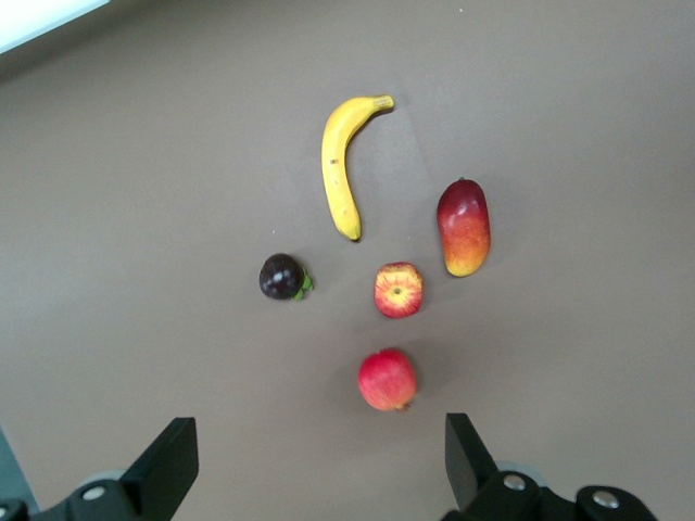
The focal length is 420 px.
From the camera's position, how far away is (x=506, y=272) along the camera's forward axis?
56.6 centimetres

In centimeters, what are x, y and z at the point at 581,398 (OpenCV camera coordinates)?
(32.0, 18.5, 57.8)

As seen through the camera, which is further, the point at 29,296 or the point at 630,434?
the point at 29,296

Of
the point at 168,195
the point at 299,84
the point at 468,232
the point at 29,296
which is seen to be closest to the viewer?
the point at 468,232

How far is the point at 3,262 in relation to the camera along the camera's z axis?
0.633 meters

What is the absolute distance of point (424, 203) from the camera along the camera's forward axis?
1.855 ft

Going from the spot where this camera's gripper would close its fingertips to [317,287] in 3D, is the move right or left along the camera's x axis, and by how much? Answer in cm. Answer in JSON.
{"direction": "left", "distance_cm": 3.6}

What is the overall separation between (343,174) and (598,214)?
1.102 ft

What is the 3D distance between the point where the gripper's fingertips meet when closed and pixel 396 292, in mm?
365

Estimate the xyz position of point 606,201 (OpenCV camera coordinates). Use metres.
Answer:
(0.331, -0.083, 0.540)

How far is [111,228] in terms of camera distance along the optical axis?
609 millimetres

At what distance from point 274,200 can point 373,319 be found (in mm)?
216

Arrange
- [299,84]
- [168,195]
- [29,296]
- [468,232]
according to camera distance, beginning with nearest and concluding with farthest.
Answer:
[468,232], [299,84], [168,195], [29,296]

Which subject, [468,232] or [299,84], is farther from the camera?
[299,84]

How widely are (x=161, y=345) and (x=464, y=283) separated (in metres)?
0.452

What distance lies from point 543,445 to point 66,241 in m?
0.754

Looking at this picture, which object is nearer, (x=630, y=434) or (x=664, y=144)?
(x=664, y=144)

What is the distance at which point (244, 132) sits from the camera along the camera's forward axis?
57.4 centimetres

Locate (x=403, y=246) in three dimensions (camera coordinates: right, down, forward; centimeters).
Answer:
(7.2, -2.5, 57.5)

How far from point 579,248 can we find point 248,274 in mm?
452

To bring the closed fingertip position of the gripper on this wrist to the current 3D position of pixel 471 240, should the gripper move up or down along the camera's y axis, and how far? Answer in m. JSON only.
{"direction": "up", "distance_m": 0.093}

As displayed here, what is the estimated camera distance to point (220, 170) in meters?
0.584

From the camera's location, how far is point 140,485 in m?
0.113

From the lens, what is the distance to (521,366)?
58.1 cm

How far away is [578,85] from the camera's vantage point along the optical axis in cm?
52.6

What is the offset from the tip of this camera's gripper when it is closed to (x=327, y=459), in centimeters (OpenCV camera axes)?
(-2.5, 22.9, 46.3)

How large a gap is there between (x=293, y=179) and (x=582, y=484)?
1.950 feet
